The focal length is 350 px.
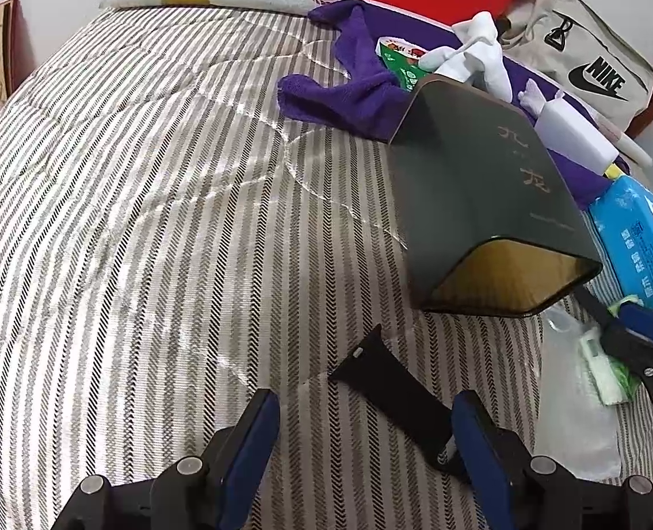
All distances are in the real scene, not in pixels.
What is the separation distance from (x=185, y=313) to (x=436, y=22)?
0.402m

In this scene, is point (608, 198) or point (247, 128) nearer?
point (247, 128)

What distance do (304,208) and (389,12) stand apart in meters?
0.282

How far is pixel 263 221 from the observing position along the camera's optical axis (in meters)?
0.168

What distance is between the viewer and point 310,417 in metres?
0.125

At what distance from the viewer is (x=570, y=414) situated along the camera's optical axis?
151 millimetres

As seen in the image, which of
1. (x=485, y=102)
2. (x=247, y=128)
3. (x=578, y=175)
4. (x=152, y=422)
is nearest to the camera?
(x=152, y=422)

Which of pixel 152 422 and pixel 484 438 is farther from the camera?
pixel 152 422

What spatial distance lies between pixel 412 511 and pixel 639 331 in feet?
0.589

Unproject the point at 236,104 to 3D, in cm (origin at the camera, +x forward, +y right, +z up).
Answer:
(21.2, -6.1, 10.7)

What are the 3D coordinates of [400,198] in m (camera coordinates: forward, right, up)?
(0.193, 0.041, 0.038)

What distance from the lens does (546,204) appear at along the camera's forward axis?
0.427ft

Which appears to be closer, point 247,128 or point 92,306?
point 92,306

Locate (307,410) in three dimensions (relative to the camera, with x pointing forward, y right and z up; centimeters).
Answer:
(12.6, -0.8, -5.5)

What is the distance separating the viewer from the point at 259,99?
0.718 feet

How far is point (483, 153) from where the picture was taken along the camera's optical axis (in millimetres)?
138

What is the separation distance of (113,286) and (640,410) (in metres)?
0.341

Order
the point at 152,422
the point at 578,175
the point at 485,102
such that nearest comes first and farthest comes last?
the point at 152,422
the point at 485,102
the point at 578,175

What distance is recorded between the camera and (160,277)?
0.140m

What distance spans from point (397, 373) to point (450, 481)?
0.054 m

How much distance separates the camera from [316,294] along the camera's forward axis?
15.3 cm

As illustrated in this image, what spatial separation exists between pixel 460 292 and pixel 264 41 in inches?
10.80

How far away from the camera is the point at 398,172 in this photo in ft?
0.655
